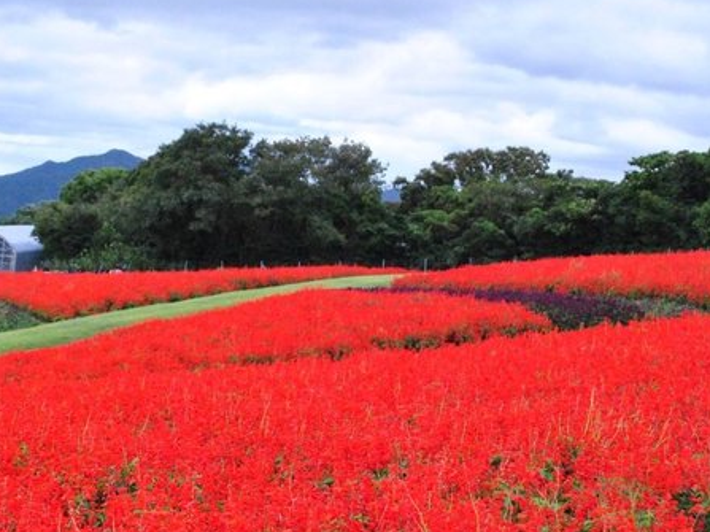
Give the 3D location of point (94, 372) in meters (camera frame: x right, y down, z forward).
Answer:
(-3.17, 1.30, 9.85)

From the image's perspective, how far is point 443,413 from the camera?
22.1 feet

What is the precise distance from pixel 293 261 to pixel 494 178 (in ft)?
64.8

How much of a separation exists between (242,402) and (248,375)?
1938mm

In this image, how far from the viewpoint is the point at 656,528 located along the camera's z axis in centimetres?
463

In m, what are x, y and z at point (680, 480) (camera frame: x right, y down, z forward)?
(1.91, 1.27, 5.29)

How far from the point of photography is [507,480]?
5182 millimetres

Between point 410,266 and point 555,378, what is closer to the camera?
point 555,378

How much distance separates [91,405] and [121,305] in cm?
1627

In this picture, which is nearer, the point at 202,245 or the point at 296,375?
the point at 296,375

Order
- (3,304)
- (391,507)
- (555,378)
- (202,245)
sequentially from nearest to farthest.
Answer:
1. (391,507)
2. (555,378)
3. (3,304)
4. (202,245)

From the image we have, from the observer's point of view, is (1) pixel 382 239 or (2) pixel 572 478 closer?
(2) pixel 572 478

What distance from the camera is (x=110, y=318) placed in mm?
18504

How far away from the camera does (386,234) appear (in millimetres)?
49096

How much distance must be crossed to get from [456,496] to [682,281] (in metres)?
14.2

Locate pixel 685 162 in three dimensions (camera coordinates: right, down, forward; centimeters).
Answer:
(1547, -495, 4146)

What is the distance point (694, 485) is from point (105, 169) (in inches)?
2738

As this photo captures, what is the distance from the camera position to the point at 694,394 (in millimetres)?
7569

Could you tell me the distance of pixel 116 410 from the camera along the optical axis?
677 centimetres

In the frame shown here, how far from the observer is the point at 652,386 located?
26.6ft

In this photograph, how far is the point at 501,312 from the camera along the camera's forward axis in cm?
1474

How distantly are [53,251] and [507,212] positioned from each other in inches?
1079

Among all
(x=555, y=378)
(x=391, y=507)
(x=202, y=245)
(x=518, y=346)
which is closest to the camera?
(x=391, y=507)
